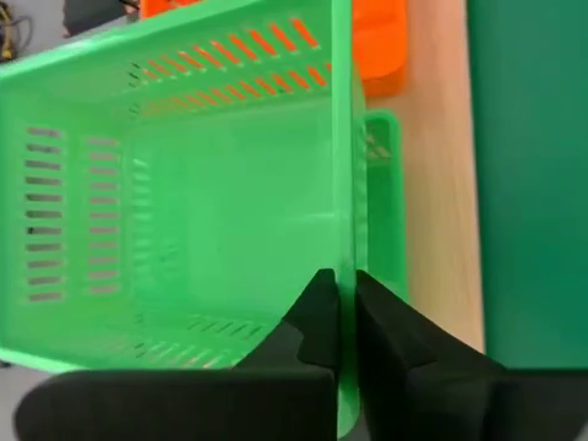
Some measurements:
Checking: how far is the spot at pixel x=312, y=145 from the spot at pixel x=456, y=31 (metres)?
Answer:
0.095
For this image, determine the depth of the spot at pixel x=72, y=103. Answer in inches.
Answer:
8.2
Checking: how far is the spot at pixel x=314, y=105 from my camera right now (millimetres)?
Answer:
187
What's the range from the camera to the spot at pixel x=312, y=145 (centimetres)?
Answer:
18.7
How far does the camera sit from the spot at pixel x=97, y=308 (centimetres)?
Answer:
22.4
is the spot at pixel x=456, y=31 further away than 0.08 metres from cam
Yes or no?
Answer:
yes
